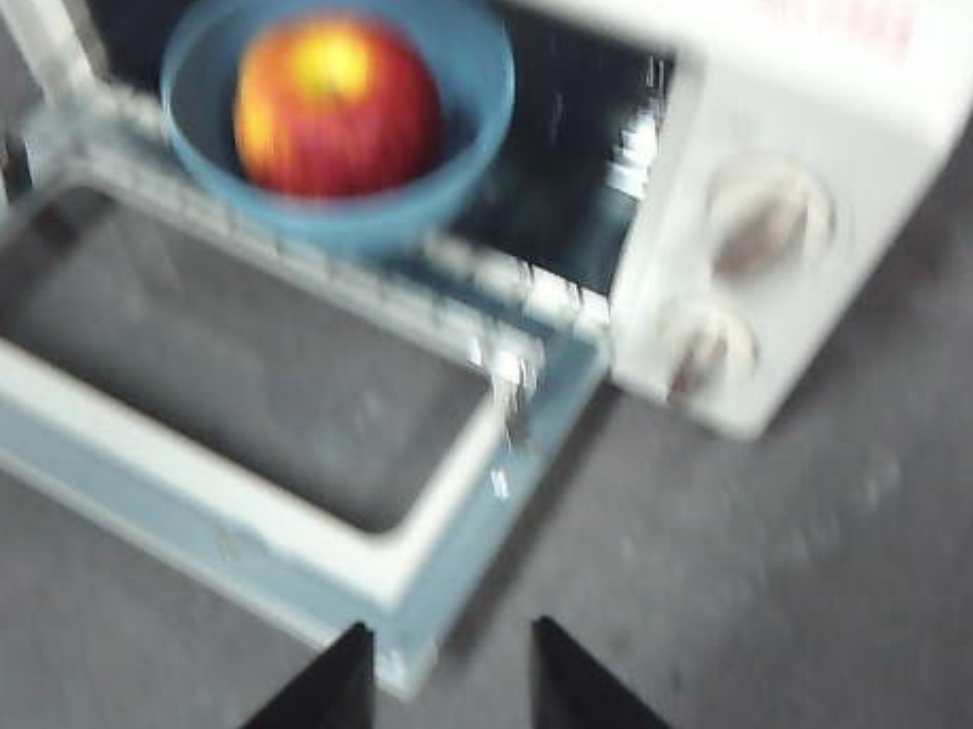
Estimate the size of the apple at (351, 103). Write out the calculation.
Physical span ≈ 7.4 cm
Endpoints: (234, 115), (437, 96)
Apparent span = sqrt((437 - 234)^2 + (115 - 96)^2) = 204 px
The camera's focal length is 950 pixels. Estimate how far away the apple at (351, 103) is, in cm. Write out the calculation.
Depth = focal length * physical span / apparent span = 950 * 7.4 / 204 = 34.5 cm
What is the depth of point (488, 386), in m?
0.43
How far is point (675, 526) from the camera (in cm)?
39.7
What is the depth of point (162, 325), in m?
0.44
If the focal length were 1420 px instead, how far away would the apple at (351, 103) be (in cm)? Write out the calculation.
Depth = focal length * physical span / apparent span = 1420 * 7.4 / 204 = 51.5 cm
